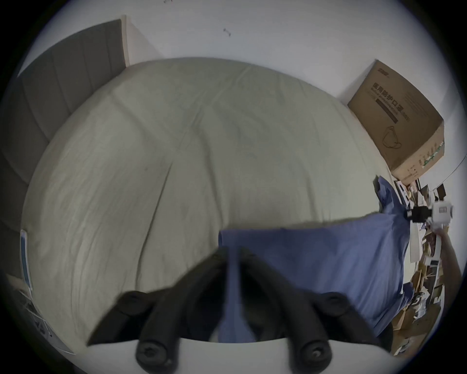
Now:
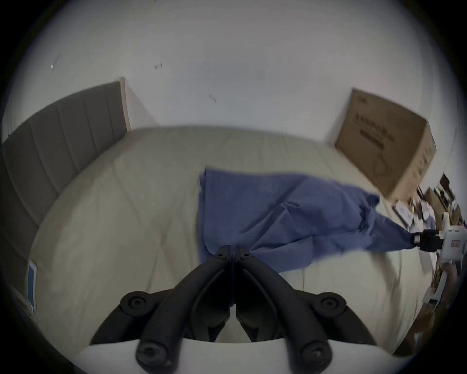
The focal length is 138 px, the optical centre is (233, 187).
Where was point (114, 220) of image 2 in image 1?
[115, 140]
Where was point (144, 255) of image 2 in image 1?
[154, 172]
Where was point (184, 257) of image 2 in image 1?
[206, 170]
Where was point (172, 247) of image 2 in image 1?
[191, 160]
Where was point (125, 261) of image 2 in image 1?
[127, 182]
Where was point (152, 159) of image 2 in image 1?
[160, 82]
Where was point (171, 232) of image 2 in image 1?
[189, 144]
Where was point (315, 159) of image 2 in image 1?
[330, 108]
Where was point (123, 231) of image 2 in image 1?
[126, 149]
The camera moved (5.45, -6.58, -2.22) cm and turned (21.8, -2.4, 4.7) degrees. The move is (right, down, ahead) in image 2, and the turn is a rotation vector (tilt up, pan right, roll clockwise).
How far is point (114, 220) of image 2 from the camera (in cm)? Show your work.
In image 1: (115, 140)
Lens distortion: too large to triangulate
Depth ~ 22.5 cm
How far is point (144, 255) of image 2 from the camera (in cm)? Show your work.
In image 1: (154, 172)
Lens distortion: too large to triangulate
Depth ~ 18.9 cm
